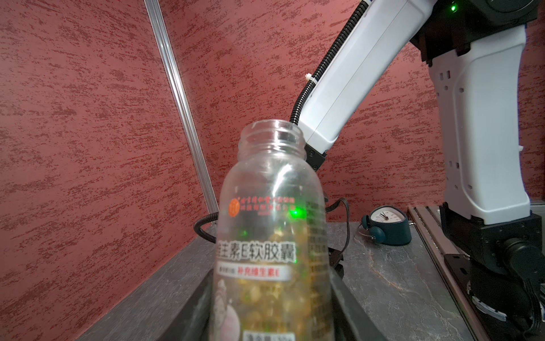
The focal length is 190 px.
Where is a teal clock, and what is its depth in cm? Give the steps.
Pixel: (385, 224)
Opposite edges: (386, 205), (386, 244)
Apparent size = 244 − 205 = 39 px
Physical size ≈ 9.3 cm
Distance from the camera = focal length × physical size ÷ apparent size = 190 × 9.3 ÷ 39 = 45.3 cm
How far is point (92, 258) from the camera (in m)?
0.48
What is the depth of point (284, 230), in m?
0.07
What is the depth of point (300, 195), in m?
0.08
